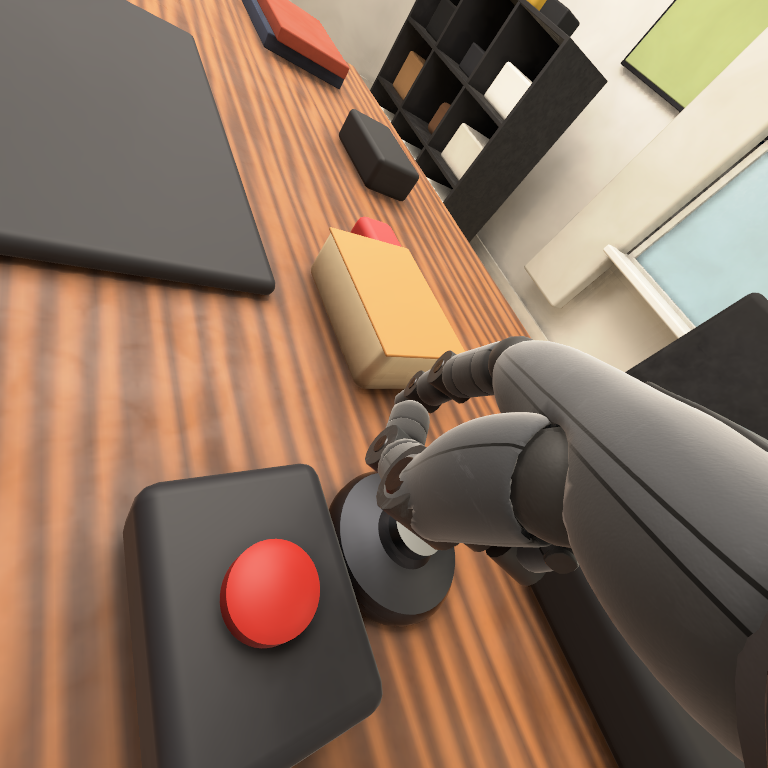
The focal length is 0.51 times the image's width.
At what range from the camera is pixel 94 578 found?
18.6cm

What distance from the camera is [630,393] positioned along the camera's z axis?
80mm

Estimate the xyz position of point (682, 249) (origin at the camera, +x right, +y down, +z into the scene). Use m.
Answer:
(1.423, -0.641, 1.950)

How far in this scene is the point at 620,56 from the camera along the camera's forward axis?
7.358 feet

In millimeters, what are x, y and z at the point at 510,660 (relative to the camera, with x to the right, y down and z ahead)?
(87, 190, 282)

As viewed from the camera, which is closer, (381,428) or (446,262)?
(381,428)

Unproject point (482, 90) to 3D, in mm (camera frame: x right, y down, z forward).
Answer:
(518, -1544, 2152)

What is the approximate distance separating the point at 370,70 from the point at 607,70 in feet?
7.333

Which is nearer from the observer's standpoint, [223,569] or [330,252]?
[223,569]

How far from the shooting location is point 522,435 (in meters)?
0.086

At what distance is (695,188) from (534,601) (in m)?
2.261

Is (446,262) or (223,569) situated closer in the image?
(223,569)

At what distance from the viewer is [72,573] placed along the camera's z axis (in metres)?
0.183

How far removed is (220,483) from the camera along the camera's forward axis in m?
0.191

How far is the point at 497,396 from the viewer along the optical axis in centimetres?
11.6

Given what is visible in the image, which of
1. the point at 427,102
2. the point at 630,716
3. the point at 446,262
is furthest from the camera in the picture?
the point at 427,102

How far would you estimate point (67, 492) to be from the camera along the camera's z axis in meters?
0.199

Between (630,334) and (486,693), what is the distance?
235.7 centimetres

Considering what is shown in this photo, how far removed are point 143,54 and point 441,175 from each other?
235.8 centimetres

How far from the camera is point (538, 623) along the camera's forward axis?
0.314 meters

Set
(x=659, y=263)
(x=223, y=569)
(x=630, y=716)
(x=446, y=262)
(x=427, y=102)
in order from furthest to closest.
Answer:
(x=427, y=102)
(x=659, y=263)
(x=446, y=262)
(x=630, y=716)
(x=223, y=569)

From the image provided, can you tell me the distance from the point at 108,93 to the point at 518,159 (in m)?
2.201

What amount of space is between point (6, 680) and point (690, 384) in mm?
1647
